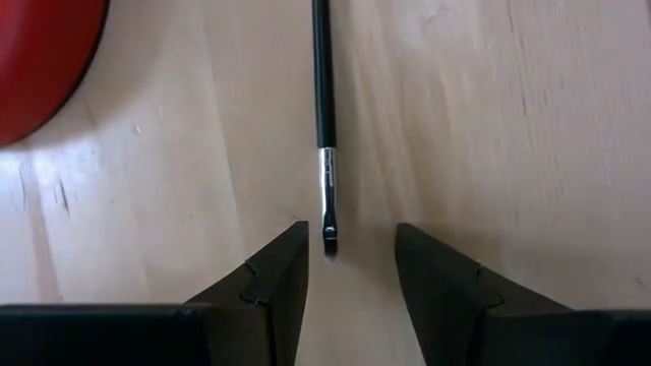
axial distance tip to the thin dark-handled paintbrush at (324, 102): 1 centimeter.
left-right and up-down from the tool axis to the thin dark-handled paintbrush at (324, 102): You'd move 0.4 inches to the left and 1.8 inches up.
